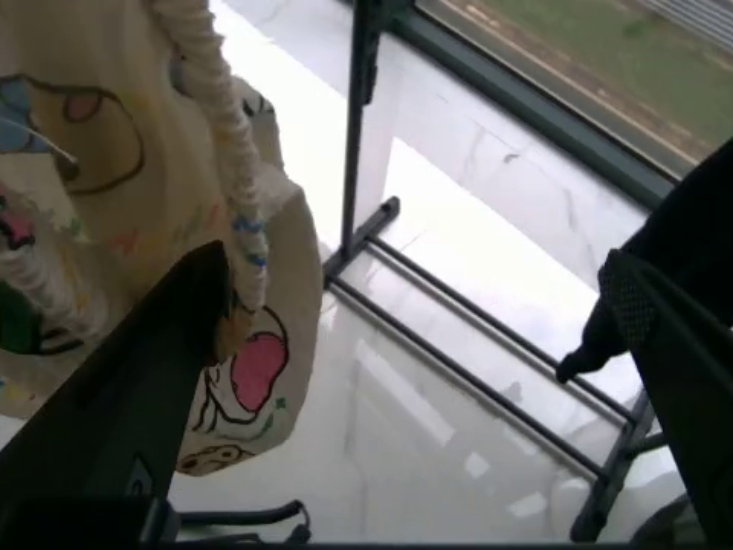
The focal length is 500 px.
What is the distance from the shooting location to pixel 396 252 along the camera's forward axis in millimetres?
1175

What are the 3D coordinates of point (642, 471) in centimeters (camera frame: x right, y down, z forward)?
(56.2, 40.0, 98.3)

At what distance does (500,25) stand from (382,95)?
37.8 centimetres

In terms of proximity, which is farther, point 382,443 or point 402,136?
point 402,136

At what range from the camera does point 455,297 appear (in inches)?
44.68

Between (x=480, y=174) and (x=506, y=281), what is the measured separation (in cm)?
32.5

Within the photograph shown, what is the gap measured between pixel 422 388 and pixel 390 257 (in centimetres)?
32.2

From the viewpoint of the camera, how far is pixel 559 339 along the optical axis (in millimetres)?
1113

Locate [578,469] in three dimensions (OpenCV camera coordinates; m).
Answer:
(0.425, 0.390, 0.973)

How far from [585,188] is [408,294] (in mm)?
607

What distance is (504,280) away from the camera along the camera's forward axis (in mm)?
1175

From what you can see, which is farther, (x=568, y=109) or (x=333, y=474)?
(x=568, y=109)

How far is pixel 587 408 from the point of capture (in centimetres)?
103.7

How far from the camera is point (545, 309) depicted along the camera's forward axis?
1147 millimetres

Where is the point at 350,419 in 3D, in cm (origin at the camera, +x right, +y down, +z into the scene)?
(-3.0, 28.6, 97.9)

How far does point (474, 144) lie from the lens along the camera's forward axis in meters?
1.38

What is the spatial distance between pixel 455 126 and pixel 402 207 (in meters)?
0.34

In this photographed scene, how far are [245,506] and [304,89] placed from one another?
108.2cm

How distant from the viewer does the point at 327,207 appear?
122.7cm

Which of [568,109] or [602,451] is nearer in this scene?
[602,451]

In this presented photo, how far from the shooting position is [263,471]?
35.68 inches
